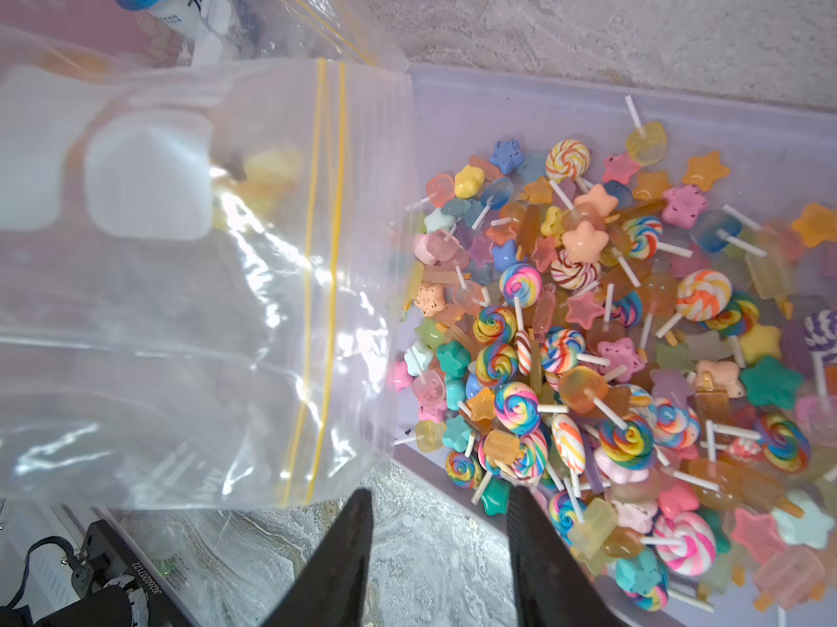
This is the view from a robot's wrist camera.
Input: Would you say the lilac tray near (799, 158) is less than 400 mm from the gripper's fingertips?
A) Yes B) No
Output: A
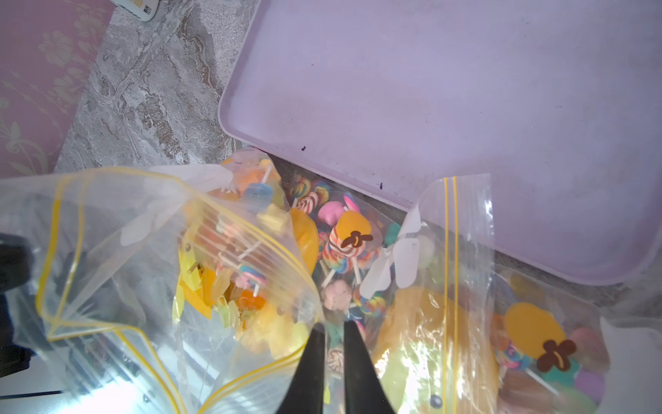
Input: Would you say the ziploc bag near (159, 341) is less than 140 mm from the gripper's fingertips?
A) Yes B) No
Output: B
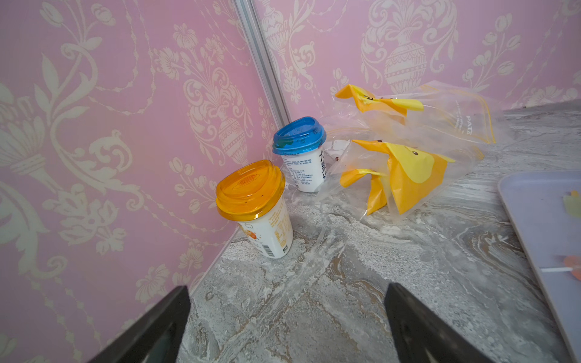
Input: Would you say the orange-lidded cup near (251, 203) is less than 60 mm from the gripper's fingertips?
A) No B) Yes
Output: A
